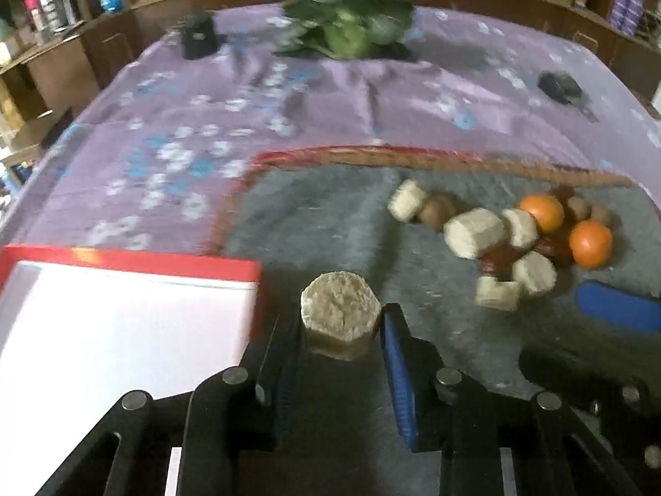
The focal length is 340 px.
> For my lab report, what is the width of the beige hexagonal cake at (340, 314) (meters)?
0.026 m
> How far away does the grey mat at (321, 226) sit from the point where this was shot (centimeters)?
21.8 cm
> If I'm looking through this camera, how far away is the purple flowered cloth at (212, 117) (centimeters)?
31.2 cm
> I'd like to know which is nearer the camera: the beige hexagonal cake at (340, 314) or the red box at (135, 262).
The beige hexagonal cake
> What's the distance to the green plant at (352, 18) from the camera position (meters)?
0.325 m
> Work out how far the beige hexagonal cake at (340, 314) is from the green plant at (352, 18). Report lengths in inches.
13.5 in
